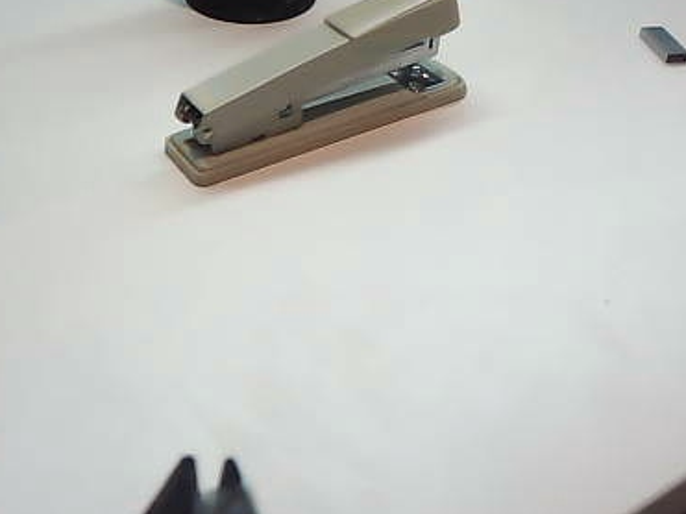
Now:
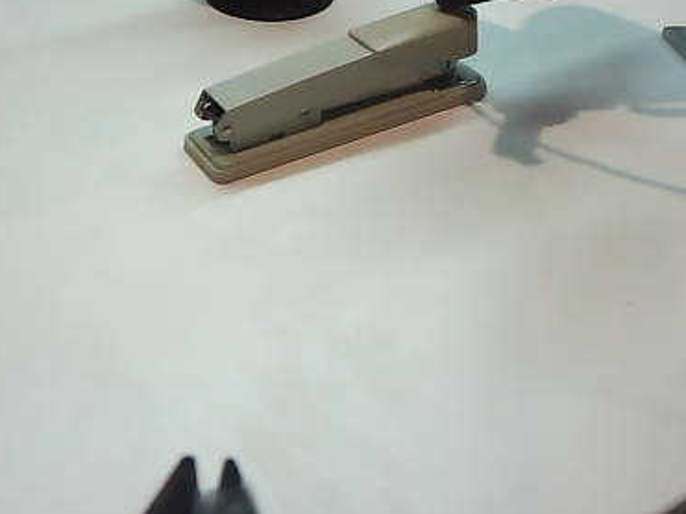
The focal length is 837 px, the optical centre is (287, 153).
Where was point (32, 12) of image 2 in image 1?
[14, 15]
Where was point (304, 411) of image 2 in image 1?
[288, 409]
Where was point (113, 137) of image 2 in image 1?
[96, 140]
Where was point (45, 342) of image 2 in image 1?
[29, 344]
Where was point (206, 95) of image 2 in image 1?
[184, 98]
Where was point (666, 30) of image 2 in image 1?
[643, 30]
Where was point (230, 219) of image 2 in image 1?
[213, 219]
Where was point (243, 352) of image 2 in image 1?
[227, 351]
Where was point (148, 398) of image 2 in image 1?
[133, 398]
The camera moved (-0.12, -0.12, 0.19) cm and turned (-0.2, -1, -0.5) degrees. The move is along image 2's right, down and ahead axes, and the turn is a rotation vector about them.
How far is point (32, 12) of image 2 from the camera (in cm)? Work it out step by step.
In image 1: (14, 15)
Lens distortion: small
With the camera's turn undone = (14, 15) rotated by (0.2, 1, 0.5) degrees = (31, 10)
Disparity in y = 10 - 12 = -2 px, too small to triangulate
Depth ≈ 50.4 cm
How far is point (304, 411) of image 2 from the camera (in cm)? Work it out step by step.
In image 1: (288, 409)
Lens distortion: small
With the camera's turn undone = (288, 409) rotated by (0.2, 1, 0.5) degrees = (300, 406)
Disparity in y = 406 - 411 = -5 px, too small to triangulate
Depth ≈ 27.0 cm
